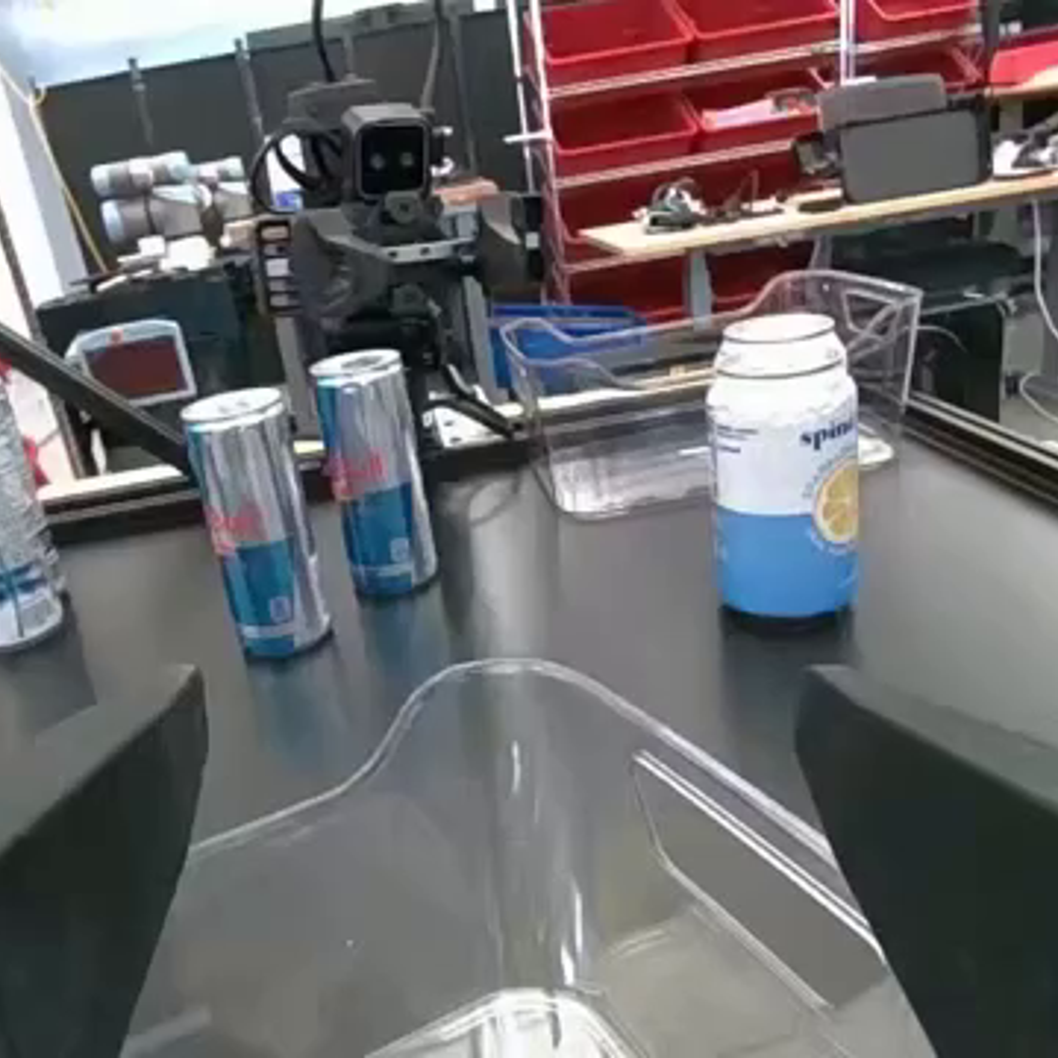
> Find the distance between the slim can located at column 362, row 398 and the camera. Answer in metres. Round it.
approx. 0.53 metres
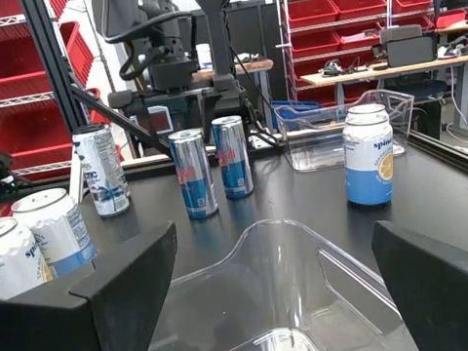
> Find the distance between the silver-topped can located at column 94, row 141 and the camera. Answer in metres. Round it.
approx. 0.56 metres
